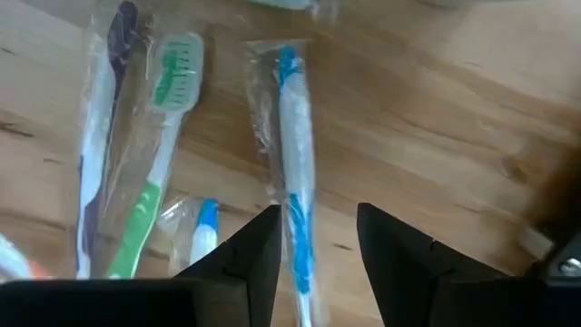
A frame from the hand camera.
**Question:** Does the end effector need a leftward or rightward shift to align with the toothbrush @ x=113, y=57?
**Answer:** left

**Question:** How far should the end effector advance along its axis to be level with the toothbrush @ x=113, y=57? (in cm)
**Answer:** 2.7

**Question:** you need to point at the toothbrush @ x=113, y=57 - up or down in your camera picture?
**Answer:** up

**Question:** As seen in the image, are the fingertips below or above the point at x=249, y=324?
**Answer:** above

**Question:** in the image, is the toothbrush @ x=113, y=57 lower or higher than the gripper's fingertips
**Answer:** higher

